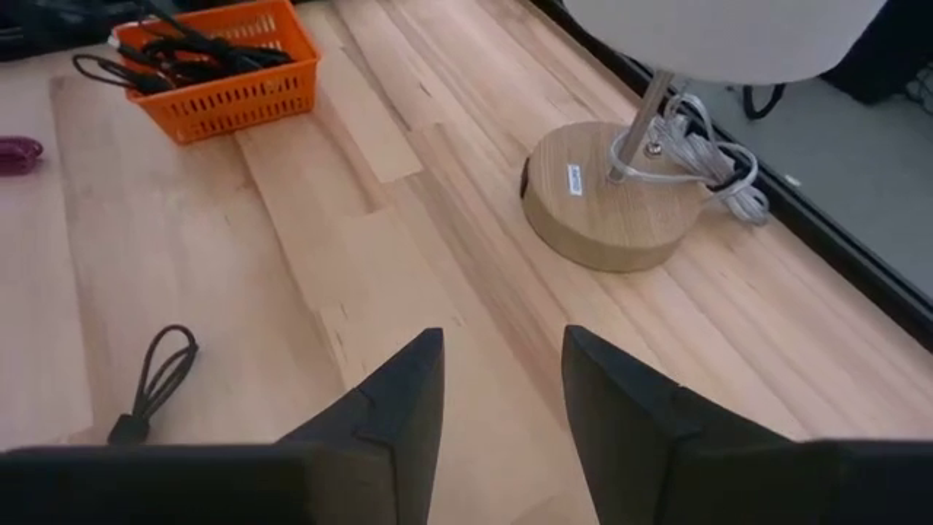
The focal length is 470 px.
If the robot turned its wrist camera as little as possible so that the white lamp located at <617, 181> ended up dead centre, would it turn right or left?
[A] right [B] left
[A]
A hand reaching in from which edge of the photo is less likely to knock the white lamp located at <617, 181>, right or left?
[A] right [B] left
[B]
